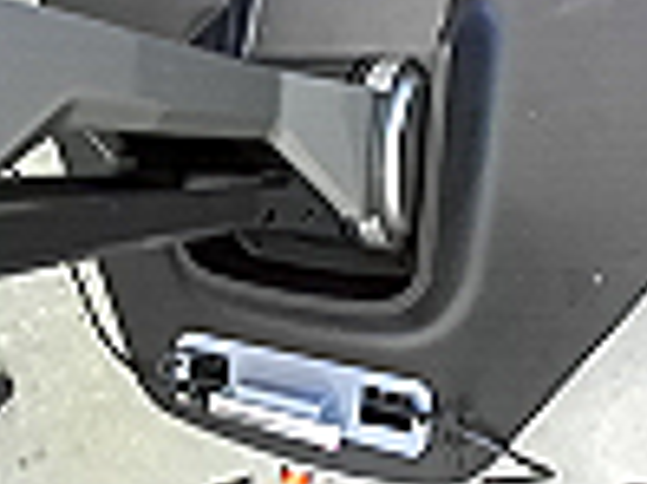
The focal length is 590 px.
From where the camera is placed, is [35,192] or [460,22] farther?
[460,22]

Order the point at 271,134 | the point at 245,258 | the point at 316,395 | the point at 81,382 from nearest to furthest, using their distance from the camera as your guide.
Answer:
the point at 271,134
the point at 316,395
the point at 245,258
the point at 81,382

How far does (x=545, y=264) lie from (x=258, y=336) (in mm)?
234

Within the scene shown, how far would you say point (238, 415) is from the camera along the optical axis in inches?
18.87

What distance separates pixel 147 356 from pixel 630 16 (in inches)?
18.30

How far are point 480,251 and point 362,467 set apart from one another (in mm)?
189

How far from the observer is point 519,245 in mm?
369

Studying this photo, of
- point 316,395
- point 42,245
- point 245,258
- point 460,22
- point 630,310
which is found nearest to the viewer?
point 42,245

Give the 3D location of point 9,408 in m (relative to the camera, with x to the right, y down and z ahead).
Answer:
(-0.585, 0.313, 1.158)

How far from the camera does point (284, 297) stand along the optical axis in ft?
1.475

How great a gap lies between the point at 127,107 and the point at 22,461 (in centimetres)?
117.5

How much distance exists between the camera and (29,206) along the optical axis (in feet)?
0.603

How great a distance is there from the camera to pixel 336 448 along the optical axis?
0.448m

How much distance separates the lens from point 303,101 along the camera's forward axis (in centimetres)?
28.4

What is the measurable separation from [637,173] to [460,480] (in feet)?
0.778

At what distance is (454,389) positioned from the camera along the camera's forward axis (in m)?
0.400

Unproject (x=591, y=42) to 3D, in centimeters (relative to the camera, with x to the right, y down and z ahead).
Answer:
(16.6, -12.4, 35.3)

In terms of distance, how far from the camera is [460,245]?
382 millimetres

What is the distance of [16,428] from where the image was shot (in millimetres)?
1153

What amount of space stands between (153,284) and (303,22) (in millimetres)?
256

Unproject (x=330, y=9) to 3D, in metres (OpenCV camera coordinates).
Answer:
(0.006, -0.187, 0.472)

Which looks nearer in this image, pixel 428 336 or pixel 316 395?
pixel 428 336

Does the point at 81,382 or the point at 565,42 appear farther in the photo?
the point at 81,382
